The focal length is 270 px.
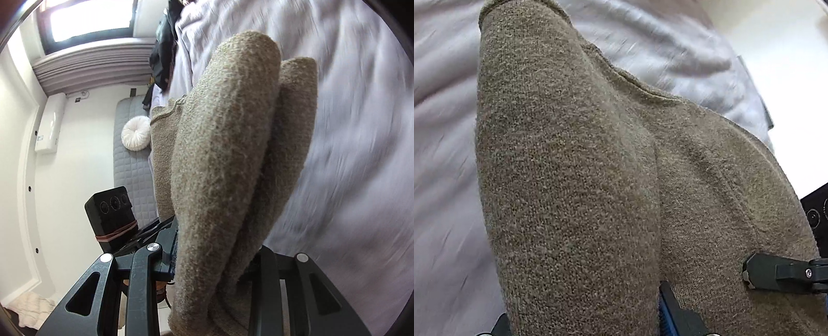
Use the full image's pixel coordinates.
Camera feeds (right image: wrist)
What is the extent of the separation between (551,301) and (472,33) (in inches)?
10.48

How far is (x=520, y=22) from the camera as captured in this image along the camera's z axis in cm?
13.1

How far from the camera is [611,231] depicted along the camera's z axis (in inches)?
3.77

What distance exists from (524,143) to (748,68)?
1.358m

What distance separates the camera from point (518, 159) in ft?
0.313

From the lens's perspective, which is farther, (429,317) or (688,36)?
(688,36)

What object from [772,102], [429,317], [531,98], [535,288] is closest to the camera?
[535,288]

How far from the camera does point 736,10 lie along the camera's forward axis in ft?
3.917

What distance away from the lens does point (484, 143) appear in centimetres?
10.2

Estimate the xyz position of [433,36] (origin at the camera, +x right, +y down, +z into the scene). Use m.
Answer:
(-0.178, -0.143, 0.205)

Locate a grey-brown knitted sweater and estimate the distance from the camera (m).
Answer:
(570, 190), 0.094 m

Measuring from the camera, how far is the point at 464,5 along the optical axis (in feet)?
0.768

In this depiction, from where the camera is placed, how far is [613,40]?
32.2 cm

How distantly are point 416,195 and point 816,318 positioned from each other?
310mm

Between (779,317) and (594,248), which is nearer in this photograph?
(594,248)

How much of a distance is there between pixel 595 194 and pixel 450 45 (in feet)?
0.757

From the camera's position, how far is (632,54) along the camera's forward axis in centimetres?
33.2

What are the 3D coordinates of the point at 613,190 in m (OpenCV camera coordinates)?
(-0.003, 0.009, 0.104)
